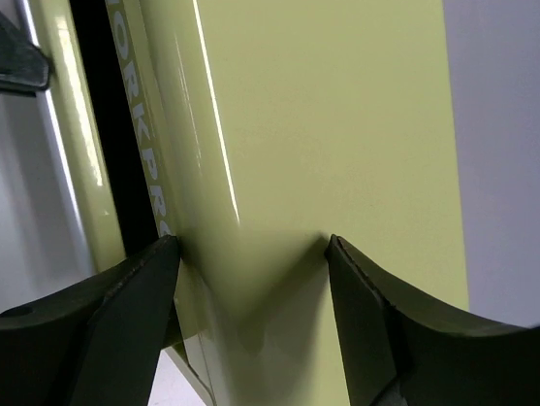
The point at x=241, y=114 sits 0.13 m from the camera.
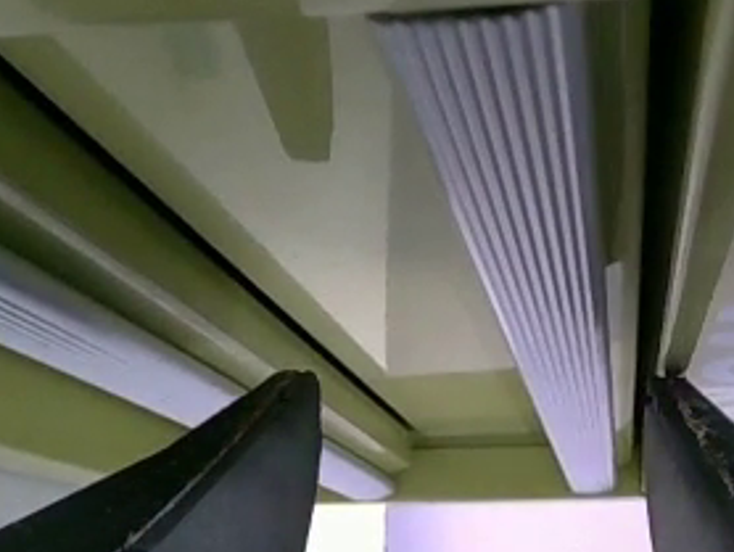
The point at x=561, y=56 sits 0.07 m from the camera.
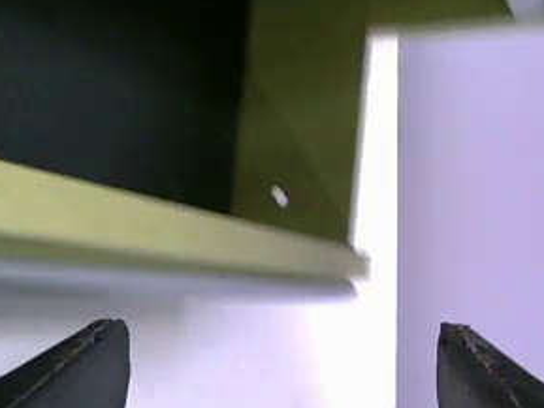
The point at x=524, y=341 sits 0.63 m from the camera.
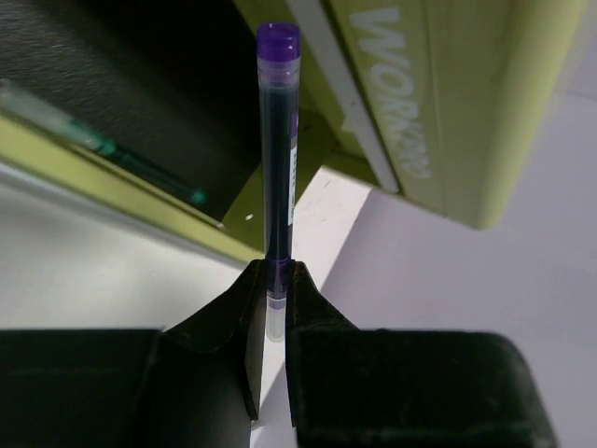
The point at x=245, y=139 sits 0.29 m from the camera.
